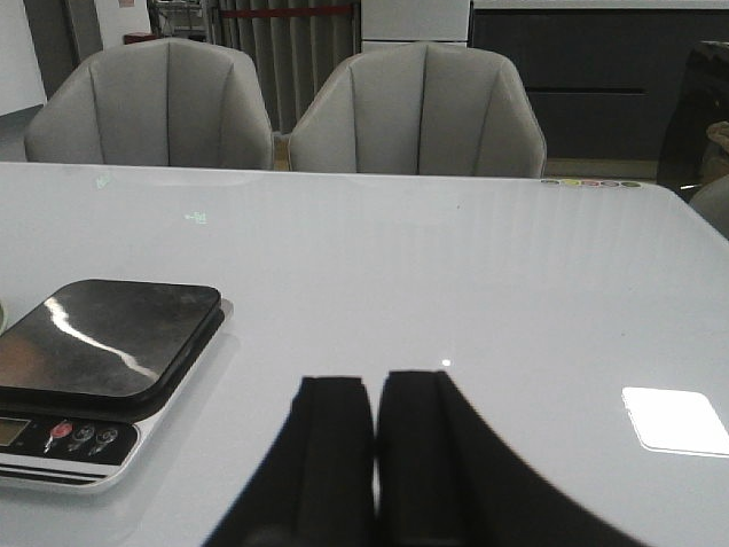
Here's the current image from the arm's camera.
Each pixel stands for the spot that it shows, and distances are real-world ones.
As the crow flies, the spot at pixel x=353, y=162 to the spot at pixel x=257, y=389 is 800 mm.
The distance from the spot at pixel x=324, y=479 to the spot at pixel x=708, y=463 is 356 mm.
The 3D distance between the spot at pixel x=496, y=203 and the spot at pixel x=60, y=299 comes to 531 mm.
